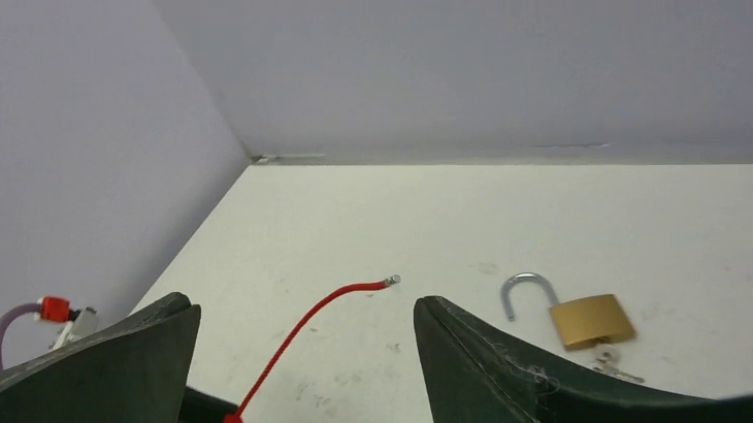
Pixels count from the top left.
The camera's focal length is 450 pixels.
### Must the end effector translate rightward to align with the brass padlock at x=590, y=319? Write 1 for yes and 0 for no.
1

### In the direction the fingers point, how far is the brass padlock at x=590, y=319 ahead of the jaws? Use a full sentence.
The approach depth from the fingertips to the brass padlock at x=590, y=319 is about 6.3 in.

